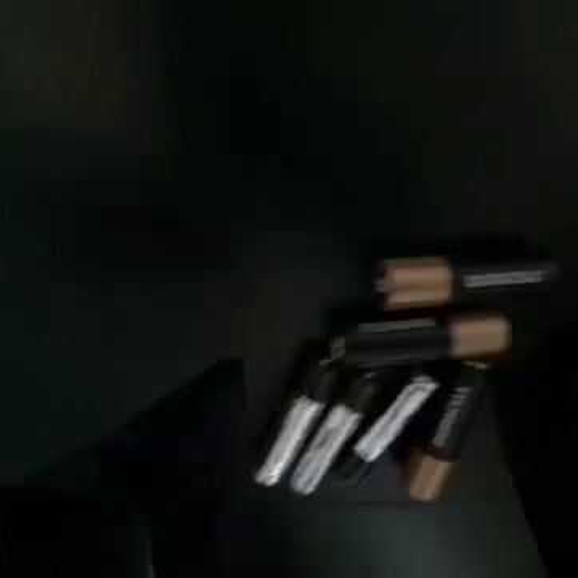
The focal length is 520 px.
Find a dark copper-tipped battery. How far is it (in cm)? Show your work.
Location: (405, 342)
Edge pixels: (333, 348), (509, 332)
Size in pixels = sqrt((509 - 333)^2 + (348 - 332)^2) = 177 px
Physical size: about 5.2 cm
Distance = focal length * physical size / size in pixels = 520 * 5.2 / 177 = 15.3 cm
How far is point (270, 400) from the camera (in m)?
0.16
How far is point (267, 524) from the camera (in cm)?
17.8
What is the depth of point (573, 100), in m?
0.14
